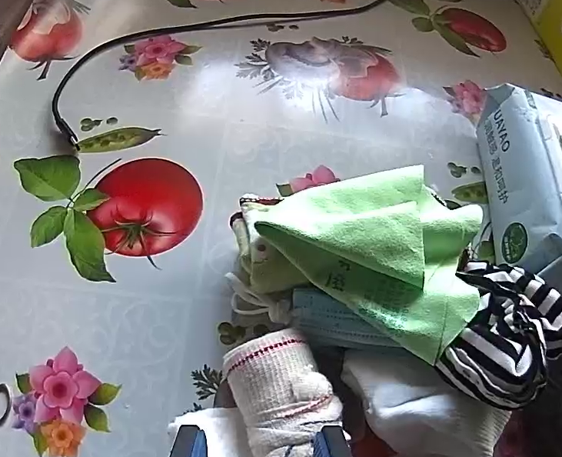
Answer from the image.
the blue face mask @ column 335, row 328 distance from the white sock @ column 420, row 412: 56 mm
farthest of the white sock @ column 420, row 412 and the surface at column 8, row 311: the surface at column 8, row 311
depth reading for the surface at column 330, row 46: 359 mm
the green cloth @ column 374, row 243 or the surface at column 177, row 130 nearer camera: the green cloth @ column 374, row 243
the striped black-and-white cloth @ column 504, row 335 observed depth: 178 mm
